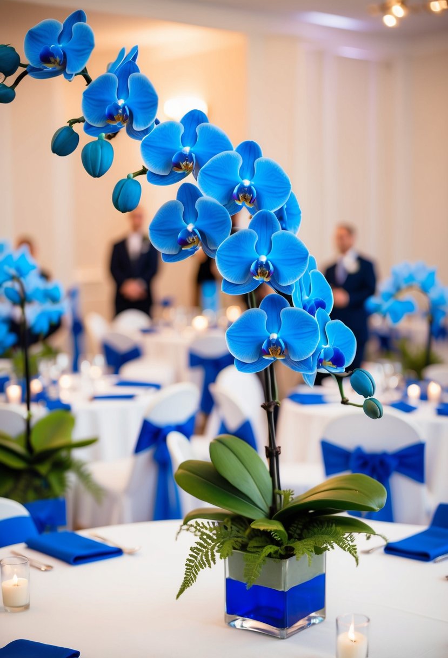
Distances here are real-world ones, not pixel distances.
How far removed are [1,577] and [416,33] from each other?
975 cm

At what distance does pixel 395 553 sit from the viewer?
6.73 ft

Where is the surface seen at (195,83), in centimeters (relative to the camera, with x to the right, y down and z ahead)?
(-37, -319, 1098)

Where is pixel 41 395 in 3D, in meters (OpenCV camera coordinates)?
(-1.00, 0.37, 4.63)

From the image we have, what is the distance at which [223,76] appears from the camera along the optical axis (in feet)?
34.9

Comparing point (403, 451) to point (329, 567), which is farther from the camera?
point (403, 451)

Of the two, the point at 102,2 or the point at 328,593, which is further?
the point at 102,2

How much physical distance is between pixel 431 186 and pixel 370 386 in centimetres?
943

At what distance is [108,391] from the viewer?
495cm

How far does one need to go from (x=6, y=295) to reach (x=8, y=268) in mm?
184

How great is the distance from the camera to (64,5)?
8266mm

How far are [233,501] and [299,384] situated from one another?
283 inches

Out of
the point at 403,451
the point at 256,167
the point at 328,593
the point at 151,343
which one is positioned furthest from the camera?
the point at 151,343

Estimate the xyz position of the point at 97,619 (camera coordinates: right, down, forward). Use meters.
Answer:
(-0.25, 0.58, 1.67)

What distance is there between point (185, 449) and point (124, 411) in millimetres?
1574

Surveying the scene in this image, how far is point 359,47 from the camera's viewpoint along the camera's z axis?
33.3 feet

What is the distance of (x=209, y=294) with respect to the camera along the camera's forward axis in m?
8.75

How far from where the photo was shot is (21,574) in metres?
1.71

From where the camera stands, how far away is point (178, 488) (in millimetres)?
3754

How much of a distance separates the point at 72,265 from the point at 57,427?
7441mm

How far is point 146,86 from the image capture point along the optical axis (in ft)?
4.81

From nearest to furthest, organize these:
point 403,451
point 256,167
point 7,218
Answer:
point 256,167 → point 403,451 → point 7,218

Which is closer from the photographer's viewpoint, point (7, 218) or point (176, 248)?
point (176, 248)
